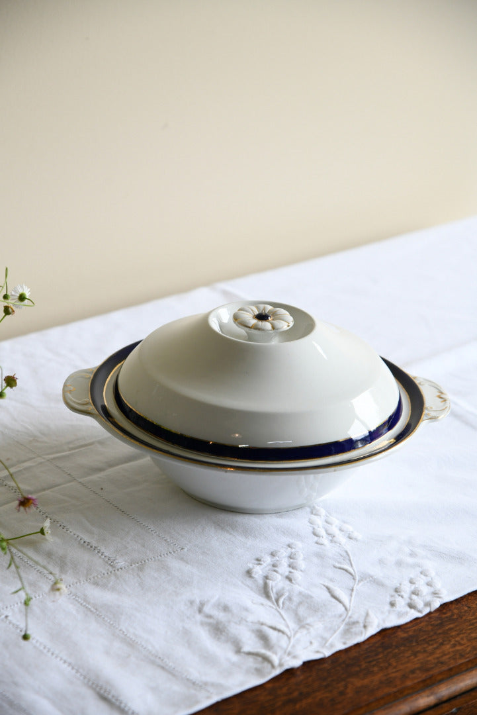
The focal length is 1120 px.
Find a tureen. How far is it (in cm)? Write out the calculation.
Location: (254, 404)
Opposite edges: (63, 395), (446, 412)
Size in pixels = √((446 - 63)² + (412 - 395)²) = 383 px
True size ≈ 26.6 cm
Distance = focal length · true size / size in pixels = 1120 · 26.6 / 383 = 77.8 cm
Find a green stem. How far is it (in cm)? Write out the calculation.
Location: (23, 588)
Opposite edges: (12, 547), (28, 637)
Size in pixels = √((28 - 12)² + (637 - 547)²) = 91 px
True size ≈ 5.9 cm
Distance = focal length · true size / size in pixels = 1120 · 5.9 / 91 = 72.6 cm
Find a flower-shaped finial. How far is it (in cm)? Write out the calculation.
Location: (262, 319)
Opposite edges: (233, 318), (293, 321)
Size in pixels = √((293 - 233)² + (321 - 318)²) = 60 px
True size ≈ 4.3 cm
Distance = focal length · true size / size in pixels = 1120 · 4.3 / 60 = 80.3 cm
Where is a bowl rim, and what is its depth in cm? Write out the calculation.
Location: (214, 461)
Opposite edges: (94, 414), (408, 435)
Size in pixels = √((408 - 94)² + (435 - 414)²) = 315 px
True size ≈ 22.0 cm
Distance = focal length · true size / size in pixels = 1120 · 22.0 / 315 = 78.2 cm
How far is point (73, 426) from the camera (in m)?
0.944
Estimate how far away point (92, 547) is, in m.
0.790
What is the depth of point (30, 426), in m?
0.939
